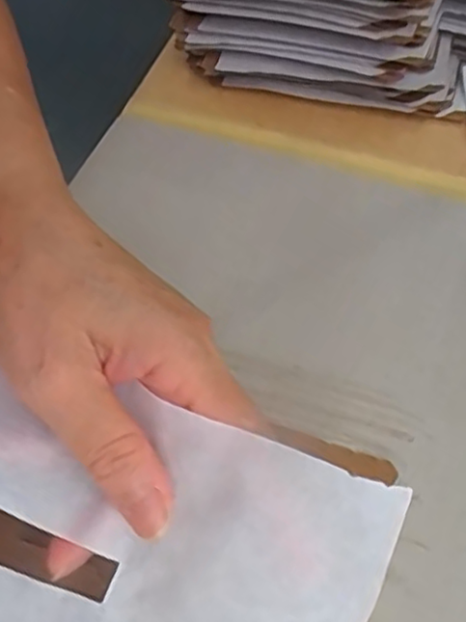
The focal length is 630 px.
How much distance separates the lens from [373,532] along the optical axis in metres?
0.20

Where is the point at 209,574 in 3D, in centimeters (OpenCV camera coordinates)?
(-0.7, 8.4, 21.3)

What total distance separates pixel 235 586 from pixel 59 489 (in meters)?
0.07

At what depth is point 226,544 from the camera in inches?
8.33

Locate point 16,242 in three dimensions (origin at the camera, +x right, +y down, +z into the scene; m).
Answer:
(-0.073, -0.024, 0.217)

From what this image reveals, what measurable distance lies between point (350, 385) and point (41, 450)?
13.0 centimetres

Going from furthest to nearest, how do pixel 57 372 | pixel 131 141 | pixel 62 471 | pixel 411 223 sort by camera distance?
pixel 131 141
pixel 411 223
pixel 62 471
pixel 57 372

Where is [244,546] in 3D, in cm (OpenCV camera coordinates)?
(0.4, 7.5, 21.0)

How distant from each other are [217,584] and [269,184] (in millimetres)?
205

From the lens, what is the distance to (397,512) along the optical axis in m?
0.21

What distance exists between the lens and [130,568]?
0.22 metres

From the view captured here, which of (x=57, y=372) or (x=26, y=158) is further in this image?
(x=26, y=158)

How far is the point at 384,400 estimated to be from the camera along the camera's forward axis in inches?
10.85

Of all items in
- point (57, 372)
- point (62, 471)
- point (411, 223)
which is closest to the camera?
point (57, 372)

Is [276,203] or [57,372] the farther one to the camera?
[276,203]

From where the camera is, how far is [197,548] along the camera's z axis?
0.703 feet

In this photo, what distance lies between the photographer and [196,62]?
1.244 feet

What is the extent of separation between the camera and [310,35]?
0.33m

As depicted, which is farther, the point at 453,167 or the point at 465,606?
the point at 453,167

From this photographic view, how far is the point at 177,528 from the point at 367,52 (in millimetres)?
253

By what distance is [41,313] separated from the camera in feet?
0.68

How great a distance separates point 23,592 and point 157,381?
0.08 metres

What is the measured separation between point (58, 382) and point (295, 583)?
99 mm
